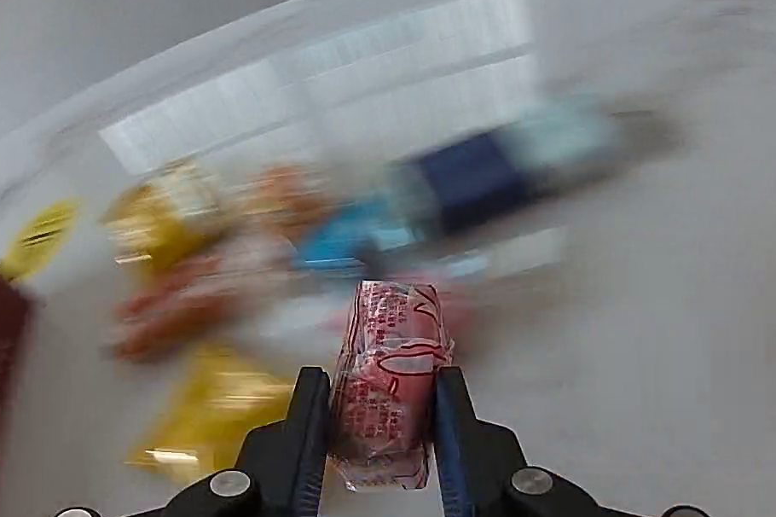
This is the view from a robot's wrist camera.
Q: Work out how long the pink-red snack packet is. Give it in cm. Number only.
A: 4.6
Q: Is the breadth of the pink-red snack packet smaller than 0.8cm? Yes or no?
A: No.
